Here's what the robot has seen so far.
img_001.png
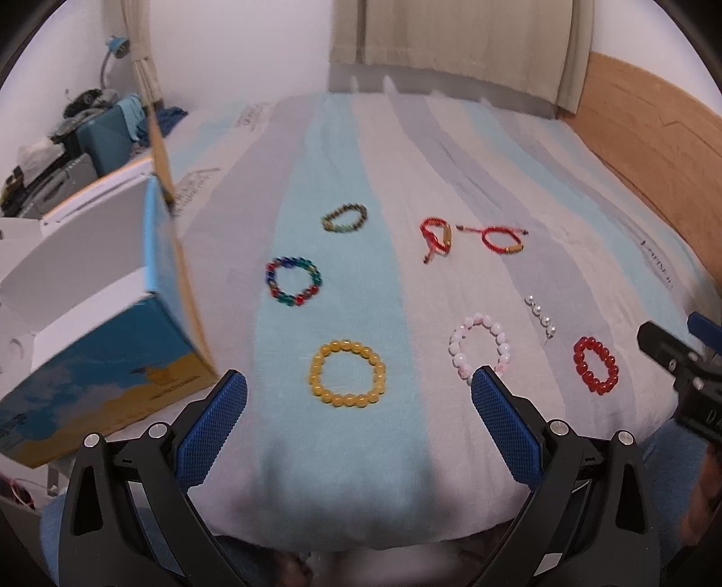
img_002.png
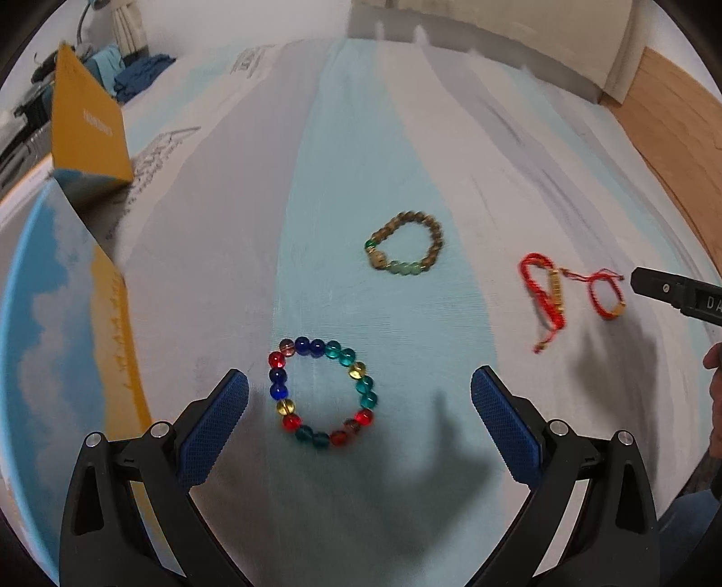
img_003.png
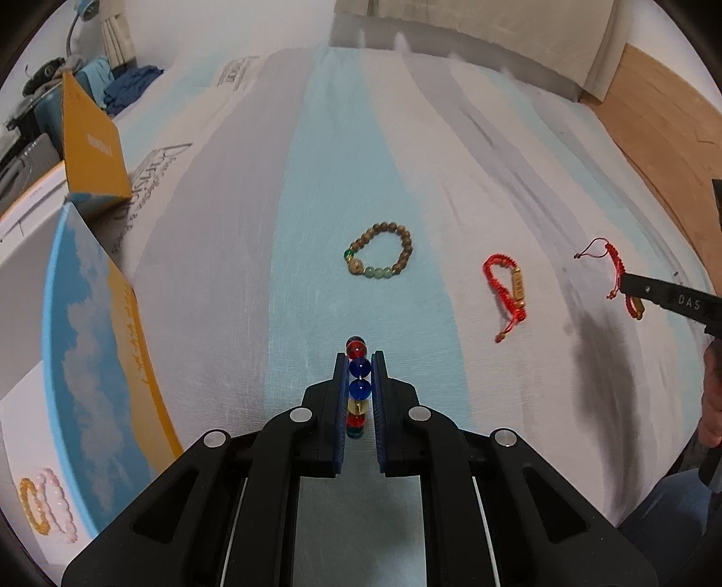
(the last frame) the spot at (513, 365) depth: 7.8 inches.
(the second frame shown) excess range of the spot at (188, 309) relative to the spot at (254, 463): 1.6 inches.
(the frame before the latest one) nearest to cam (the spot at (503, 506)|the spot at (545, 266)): The spot at (503, 506).
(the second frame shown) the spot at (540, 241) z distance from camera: 9.0 inches.
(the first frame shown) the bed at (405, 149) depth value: 23.2 inches.
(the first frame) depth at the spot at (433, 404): 8.3 inches.
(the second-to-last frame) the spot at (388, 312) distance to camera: 7.0 inches.
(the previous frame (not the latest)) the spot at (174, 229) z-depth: 8.1 inches.
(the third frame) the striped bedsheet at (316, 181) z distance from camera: 11.7 inches.
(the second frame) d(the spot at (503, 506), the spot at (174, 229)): 13.1 inches.
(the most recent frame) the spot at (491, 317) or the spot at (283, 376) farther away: The spot at (491, 317).
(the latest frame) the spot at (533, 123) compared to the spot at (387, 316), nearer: The spot at (387, 316).
